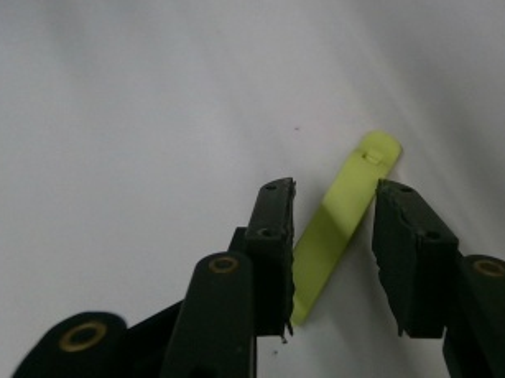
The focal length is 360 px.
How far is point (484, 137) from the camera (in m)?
0.121
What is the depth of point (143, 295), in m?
0.119
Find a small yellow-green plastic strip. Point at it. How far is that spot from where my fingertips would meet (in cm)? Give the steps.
Where the fingertips would meet: at (327, 201), depth: about 11.2 cm
Small yellow-green plastic strip: at (338, 222), depth: about 10.2 cm
Ahead = object depth - fingertip depth = 10.2 - 11.2 = -1.0 cm
Right of the fingertips: about 0.2 cm
Down from the fingertips: about 0.5 cm
Total distance = sqrt(ahead^2 + right^2 + down^2) = sqrt((-1.0)^2 + 0.2^2 + 0.5^2) = 1.1 cm
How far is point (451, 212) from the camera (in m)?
0.116
